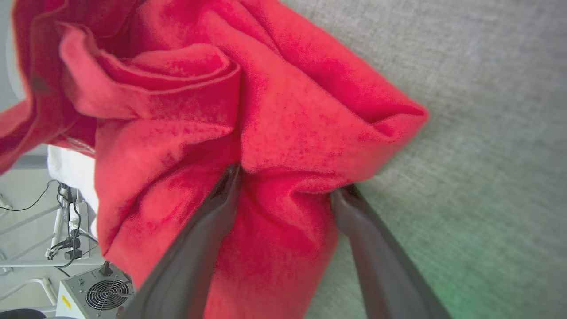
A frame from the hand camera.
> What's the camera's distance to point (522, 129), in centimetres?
About 5.6 centimetres.
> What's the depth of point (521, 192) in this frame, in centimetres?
It's 5.7 centimetres away.
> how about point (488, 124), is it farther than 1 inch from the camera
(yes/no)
Yes.
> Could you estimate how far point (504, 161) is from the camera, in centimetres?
Roughly 6.0 centimetres from the viewpoint.
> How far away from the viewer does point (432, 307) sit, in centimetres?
Maybe 5.2 centimetres.
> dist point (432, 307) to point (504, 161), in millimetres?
It comes to 46 millimetres.
